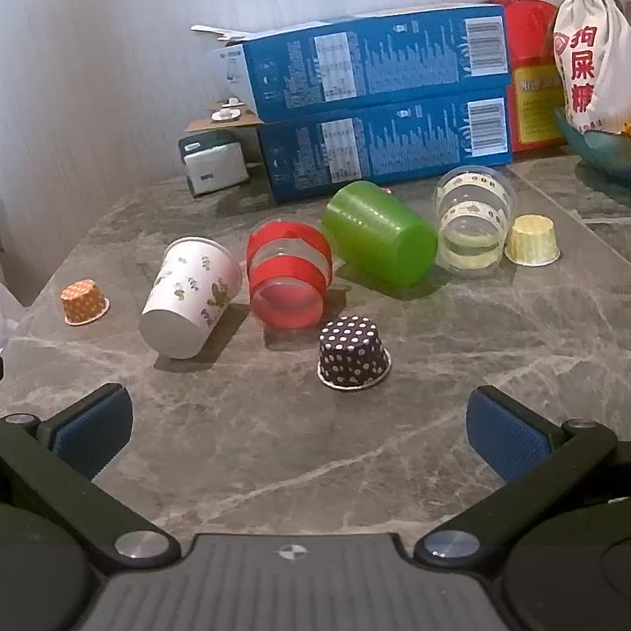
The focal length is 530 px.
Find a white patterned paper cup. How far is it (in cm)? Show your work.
Location: (198, 282)
Edge pixels: (169, 356), (214, 241)
Size in pixels = √((214 - 169)² + (356 - 241)²) = 123 px
Real size ≈ 9.9 cm
Distance = focal length · real size / size in pixels = 530 · 9.9 / 123 = 42.7 cm
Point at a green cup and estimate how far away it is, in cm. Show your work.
Location: (367, 224)
Edge pixels: (328, 203), (431, 266)
Size in pixels = √((431 - 328)² + (266 - 203)²) = 121 px
Real size ≈ 10.0 cm
Distance = focal length · real size / size in pixels = 530 · 10.0 / 121 = 43.8 cm
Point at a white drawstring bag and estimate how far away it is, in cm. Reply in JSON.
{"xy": [599, 55], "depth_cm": 45.5}
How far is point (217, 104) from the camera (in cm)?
82.3
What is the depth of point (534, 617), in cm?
4.1
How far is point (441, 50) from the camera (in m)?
0.568
